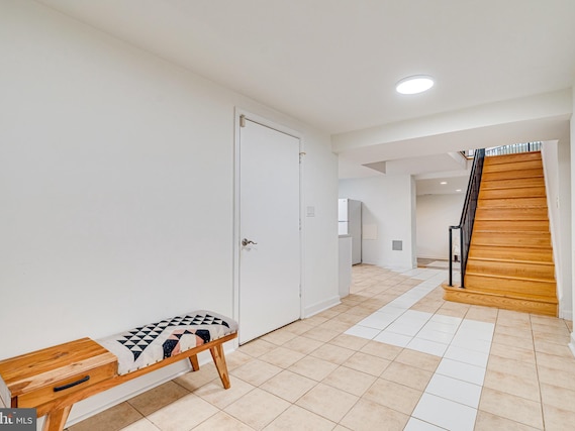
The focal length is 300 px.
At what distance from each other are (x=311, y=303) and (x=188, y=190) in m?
2.16

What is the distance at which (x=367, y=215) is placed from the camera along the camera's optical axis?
7.86 m

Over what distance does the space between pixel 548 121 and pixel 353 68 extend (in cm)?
197

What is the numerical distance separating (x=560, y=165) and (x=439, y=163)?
2543 mm

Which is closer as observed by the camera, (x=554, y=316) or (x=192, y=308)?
(x=192, y=308)

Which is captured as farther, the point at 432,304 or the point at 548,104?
the point at 432,304

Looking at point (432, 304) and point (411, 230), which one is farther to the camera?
point (411, 230)

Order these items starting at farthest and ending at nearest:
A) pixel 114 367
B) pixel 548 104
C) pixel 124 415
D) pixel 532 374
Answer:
pixel 548 104 > pixel 532 374 > pixel 124 415 > pixel 114 367

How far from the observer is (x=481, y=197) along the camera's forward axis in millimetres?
5637

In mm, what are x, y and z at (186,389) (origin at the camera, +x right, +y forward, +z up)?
(-706, 2077, -1214)

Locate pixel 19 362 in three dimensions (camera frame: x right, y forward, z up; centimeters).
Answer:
(-130, 145, -72)

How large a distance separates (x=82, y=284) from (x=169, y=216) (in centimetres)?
68

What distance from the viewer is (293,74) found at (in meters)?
2.41

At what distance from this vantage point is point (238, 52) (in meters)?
2.11

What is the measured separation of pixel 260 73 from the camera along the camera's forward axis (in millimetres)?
2398

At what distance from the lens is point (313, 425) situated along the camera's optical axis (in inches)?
66.1

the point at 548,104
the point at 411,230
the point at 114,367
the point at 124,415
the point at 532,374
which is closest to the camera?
the point at 114,367

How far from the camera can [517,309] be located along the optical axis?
3.77 meters

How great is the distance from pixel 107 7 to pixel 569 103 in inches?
141

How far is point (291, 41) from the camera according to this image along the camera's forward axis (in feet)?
6.45

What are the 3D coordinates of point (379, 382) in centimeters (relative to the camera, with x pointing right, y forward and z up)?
(66, 212, -120)

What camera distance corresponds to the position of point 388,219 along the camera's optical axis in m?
7.55

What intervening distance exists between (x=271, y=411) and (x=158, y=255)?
4.18ft
